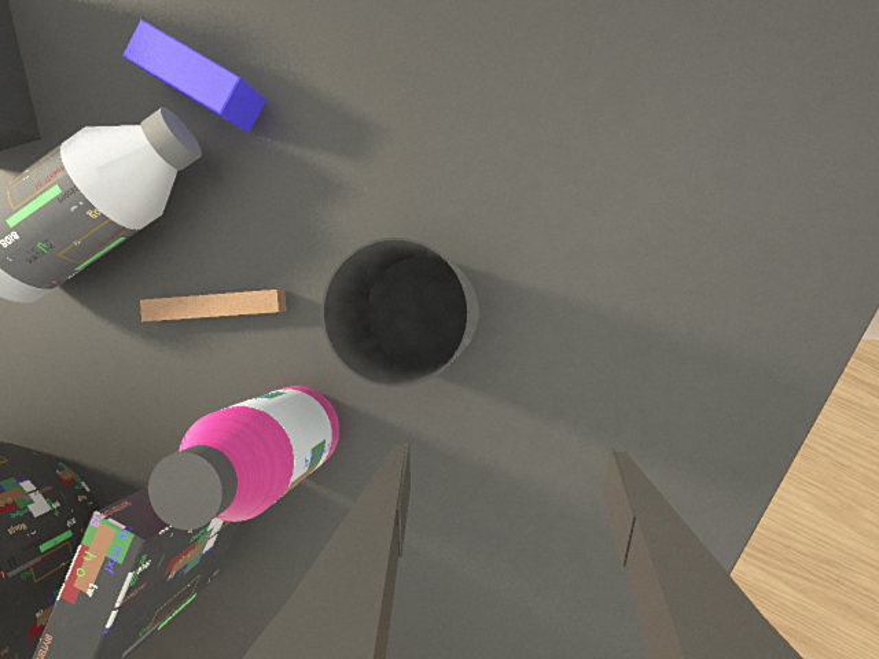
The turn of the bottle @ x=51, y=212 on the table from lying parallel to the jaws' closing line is 33 deg.
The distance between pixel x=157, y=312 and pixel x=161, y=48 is 0.142 metres.
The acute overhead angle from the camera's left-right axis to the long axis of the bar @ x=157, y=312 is 4 deg.
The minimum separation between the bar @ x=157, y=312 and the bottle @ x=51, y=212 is 0.032 metres.
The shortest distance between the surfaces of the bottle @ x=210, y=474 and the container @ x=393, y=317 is 0.043 metres.
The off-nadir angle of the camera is 7 deg.
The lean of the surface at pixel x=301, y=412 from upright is 0 deg.
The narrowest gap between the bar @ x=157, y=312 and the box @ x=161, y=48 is 0.092 metres.
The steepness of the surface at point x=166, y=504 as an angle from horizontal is 0 deg.
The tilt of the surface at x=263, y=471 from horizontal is 64 deg.
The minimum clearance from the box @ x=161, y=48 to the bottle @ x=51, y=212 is 0.012 metres.
